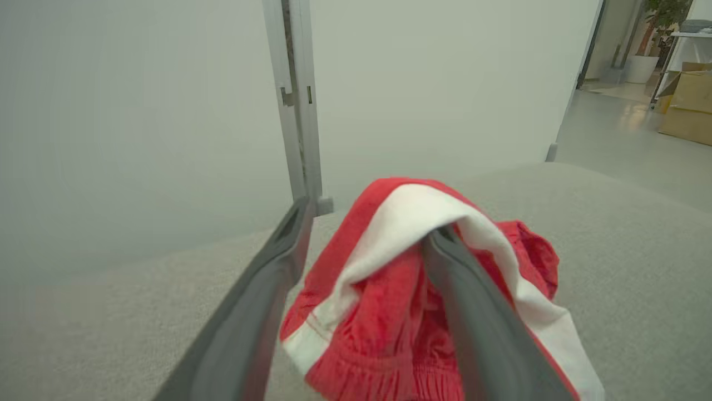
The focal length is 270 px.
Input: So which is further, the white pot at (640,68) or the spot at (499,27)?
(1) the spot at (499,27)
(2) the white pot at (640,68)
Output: 2
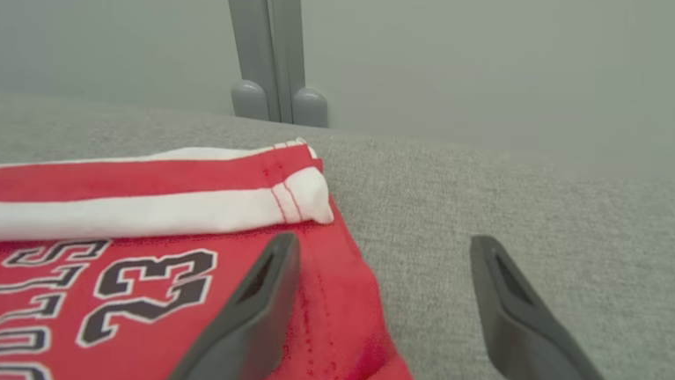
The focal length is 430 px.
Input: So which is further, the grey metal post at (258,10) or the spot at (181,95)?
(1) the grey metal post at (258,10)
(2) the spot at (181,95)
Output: 2
